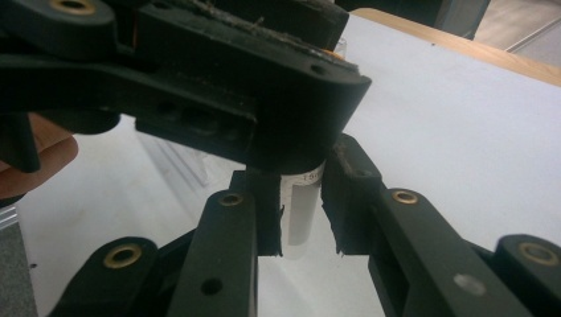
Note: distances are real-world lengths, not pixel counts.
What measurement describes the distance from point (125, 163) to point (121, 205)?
4.7 cm

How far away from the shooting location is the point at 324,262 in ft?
0.609

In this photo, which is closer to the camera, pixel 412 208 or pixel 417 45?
pixel 412 208

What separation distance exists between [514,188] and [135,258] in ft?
0.882

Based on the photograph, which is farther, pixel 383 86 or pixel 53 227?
pixel 383 86

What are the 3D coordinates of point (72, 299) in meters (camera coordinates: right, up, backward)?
(-0.039, -0.027, -0.054)

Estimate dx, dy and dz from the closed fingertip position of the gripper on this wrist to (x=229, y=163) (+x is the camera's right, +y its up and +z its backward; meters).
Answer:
(-0.052, 0.002, -0.132)

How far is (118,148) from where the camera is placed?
0.262 metres

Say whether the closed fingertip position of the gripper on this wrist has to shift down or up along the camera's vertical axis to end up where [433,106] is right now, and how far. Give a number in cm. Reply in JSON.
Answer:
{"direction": "up", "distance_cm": 6.1}

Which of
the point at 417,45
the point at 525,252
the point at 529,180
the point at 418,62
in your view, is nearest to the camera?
the point at 525,252

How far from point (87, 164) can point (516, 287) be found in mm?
288

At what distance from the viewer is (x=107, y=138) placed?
27.3 centimetres

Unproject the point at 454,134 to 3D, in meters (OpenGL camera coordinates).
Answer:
(0.164, 0.023, -0.269)

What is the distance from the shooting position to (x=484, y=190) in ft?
0.732

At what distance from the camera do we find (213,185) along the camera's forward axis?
0.752 feet

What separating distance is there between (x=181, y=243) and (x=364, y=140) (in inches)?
8.55

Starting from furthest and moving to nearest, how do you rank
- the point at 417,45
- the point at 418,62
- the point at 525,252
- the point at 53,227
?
the point at 417,45 → the point at 418,62 → the point at 53,227 → the point at 525,252

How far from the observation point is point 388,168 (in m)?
0.240

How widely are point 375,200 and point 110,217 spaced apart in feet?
0.657

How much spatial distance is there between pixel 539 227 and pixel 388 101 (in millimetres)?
167

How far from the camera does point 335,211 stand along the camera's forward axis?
0.097 m

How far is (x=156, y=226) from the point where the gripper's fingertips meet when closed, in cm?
14.1

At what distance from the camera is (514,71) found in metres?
0.377

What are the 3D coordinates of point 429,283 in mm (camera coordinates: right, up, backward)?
(29, -24, -55)

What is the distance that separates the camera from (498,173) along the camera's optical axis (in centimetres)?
23.5

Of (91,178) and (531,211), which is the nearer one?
(531,211)

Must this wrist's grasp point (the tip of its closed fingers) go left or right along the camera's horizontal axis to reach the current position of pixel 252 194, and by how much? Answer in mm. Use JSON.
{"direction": "left", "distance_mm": 17}
